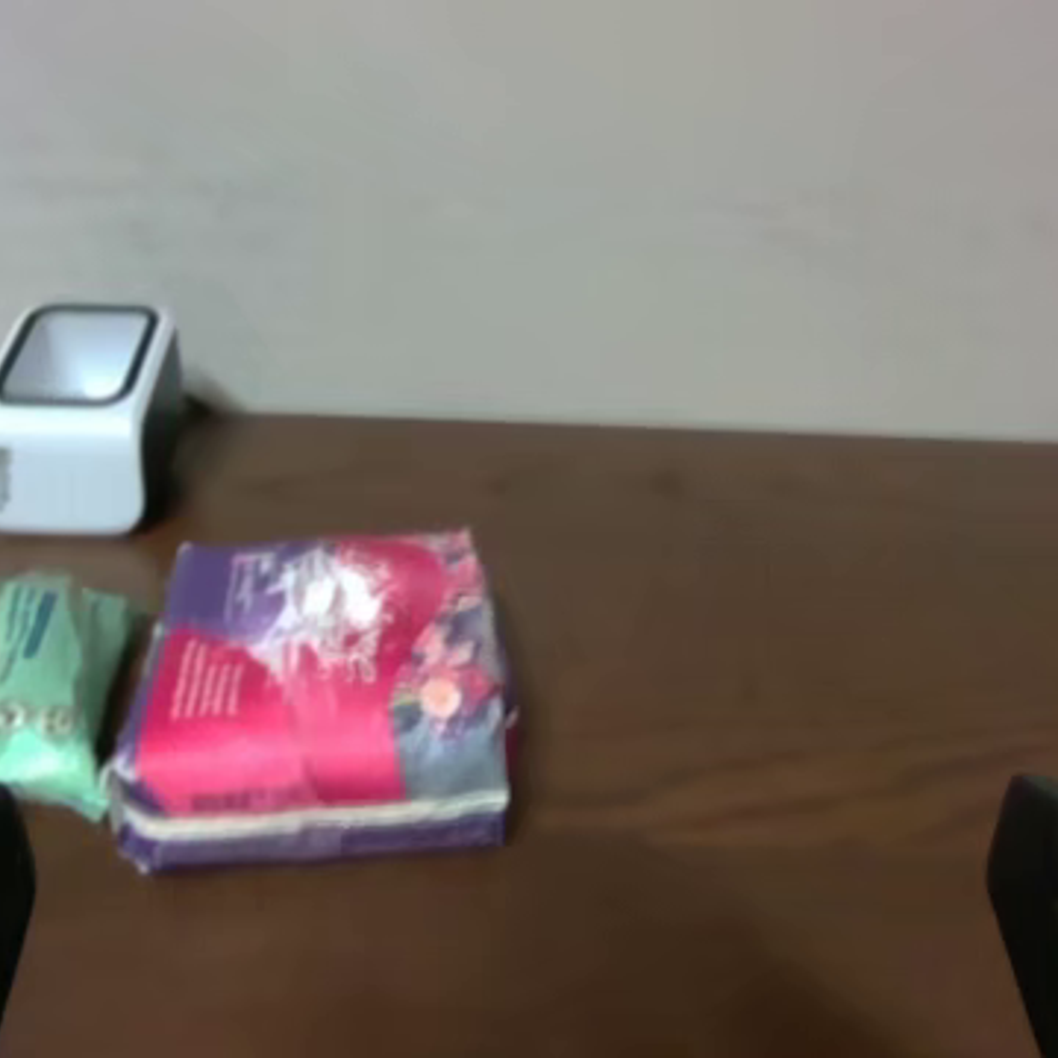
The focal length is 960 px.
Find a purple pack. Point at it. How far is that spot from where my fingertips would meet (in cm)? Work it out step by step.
Where the fingertips would meet: at (494, 875), depth ≈ 9.5 cm
Purple pack: at (318, 721), depth ≈ 28.9 cm
Forward = object depth - fingertip depth = 28.9 - 9.5 = 19.4 cm
Right of the fingertips ≈ -5.4 cm
Down from the fingertips ≈ 2.5 cm
Total distance = √(forward² + right² + down²) = √(19.4² + (-5.4)² + 2.5²) = 20.3 cm
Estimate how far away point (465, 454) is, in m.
0.575
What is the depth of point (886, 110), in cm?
52.7
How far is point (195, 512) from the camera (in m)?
0.503
